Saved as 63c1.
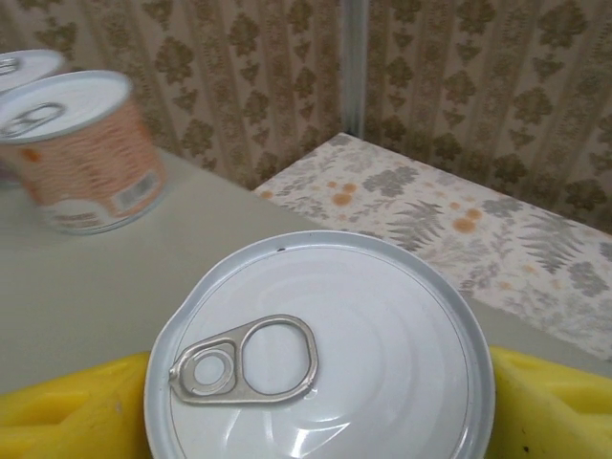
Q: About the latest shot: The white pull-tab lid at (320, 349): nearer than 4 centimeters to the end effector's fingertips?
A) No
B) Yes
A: B) Yes
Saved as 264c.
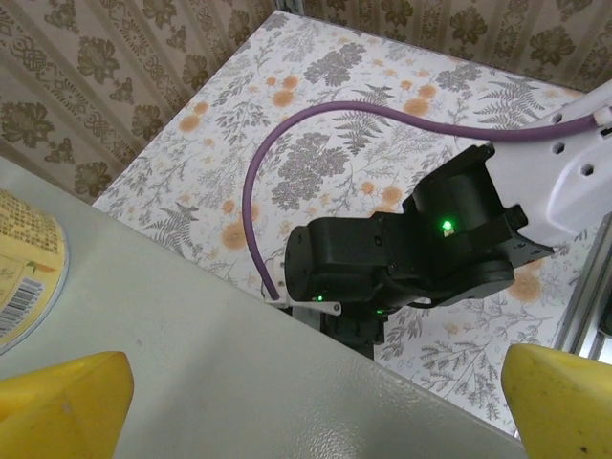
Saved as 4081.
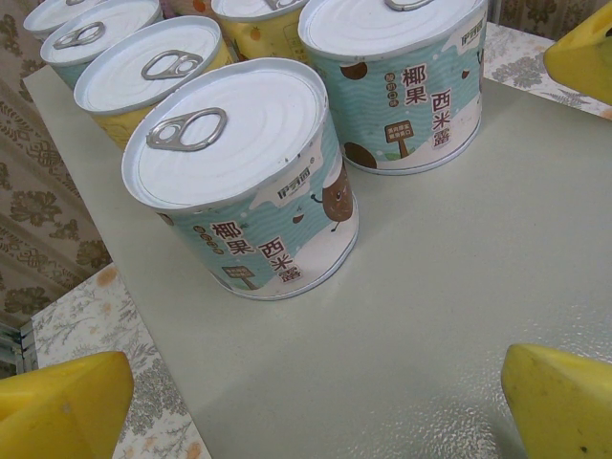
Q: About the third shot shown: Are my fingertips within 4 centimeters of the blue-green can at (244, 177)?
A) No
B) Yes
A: A) No
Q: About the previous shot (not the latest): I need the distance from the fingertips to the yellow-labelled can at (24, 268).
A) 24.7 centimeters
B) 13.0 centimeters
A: B) 13.0 centimeters
